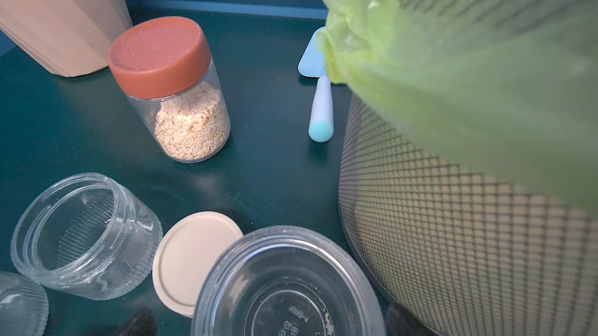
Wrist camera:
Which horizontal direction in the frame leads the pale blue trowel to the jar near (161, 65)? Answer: left
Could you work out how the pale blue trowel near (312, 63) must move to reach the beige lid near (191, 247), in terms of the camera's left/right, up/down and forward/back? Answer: left 13.1 centimetres / down 21.1 centimetres / back 12.8 centimetres
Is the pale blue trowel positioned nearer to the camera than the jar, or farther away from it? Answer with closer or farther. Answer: farther
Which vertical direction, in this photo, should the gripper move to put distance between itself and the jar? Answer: down
